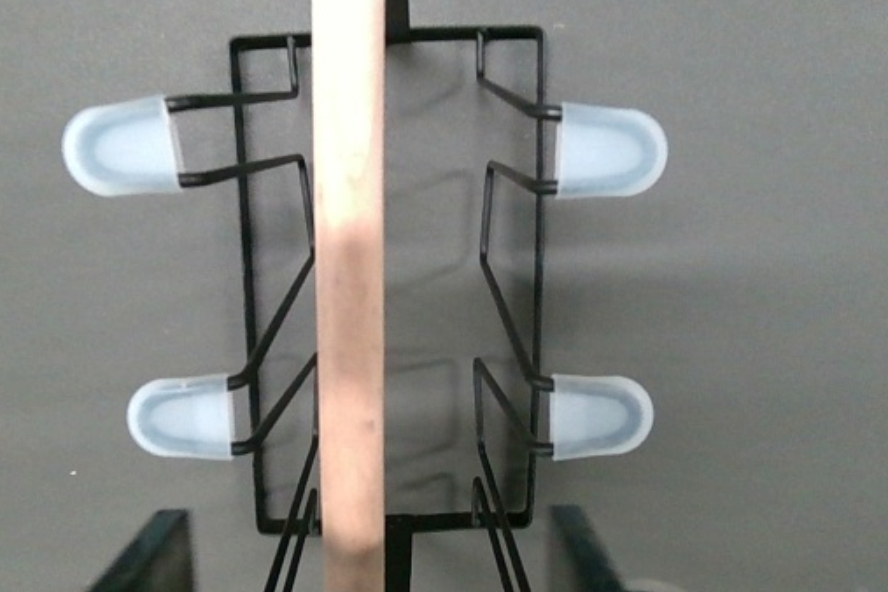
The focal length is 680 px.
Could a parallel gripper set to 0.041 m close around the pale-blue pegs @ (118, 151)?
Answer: Yes.
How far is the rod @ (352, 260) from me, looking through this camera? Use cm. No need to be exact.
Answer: Around 13 cm.
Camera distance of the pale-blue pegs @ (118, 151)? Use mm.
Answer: Around 143 mm.
